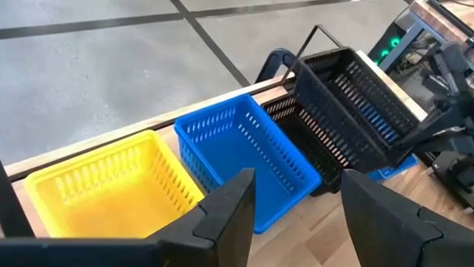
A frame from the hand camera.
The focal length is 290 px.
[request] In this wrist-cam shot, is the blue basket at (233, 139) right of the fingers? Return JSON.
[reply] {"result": false}
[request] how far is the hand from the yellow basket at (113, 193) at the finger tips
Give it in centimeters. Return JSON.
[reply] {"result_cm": 28.2}
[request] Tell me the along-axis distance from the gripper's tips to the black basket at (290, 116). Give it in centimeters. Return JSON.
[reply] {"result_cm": 39.3}
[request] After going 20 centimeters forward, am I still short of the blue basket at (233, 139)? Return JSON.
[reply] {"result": true}
